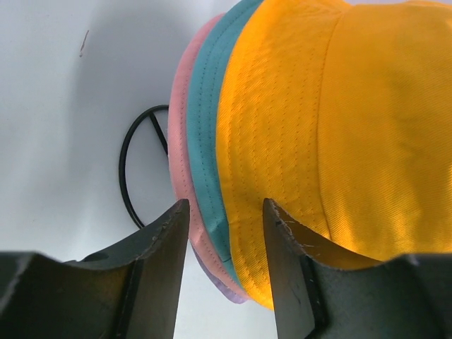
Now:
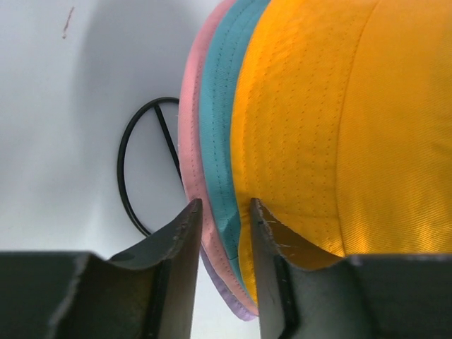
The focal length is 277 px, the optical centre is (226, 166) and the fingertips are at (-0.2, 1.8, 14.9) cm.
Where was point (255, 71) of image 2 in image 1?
[236, 85]
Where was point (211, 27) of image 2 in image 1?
[195, 48]
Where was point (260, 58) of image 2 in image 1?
[240, 74]
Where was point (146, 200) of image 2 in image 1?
[146, 200]
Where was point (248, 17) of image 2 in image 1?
[227, 39]
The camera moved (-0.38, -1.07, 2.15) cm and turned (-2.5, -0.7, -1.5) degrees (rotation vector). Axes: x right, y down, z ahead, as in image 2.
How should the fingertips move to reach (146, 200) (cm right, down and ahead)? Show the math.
Same point in image 1: (146, 200)
Lens distortion: small
Without the rotation = (146, 200) rotated by (2.5, 0.7, 1.5) degrees = (149, 186)
Disparity in y = 186 − 200 = -14 px
Pixels from centre = 186 − 166 = 20 px
Depth = (focal length × move down − pixels from centre × move ahead) ÷ disparity = (277 × (-1.07) − 20 × 2.15) ÷ (-14) = (-296.39 − 43) ÷ (-14) = -339.39 ÷ (-14) = 24.2 cm
Right of the camera = (x − centre x) × depth ÷ focal length = (146 − 226) × 24.2 ÷ 277 = -7.0 cm
Down from the camera = (y − centre y) × depth ÷ focal length = (200 − 166) × 24.2 ÷ 277 = 3.0 cm
Offset = (right, down, depth) − fingertips = (-7.0, 3.0, 24.2) − (-0.2, 1.8, 14.9) = (-6.8, 1.2, 9.3) cm
Would closing now pinch that exact spot? no
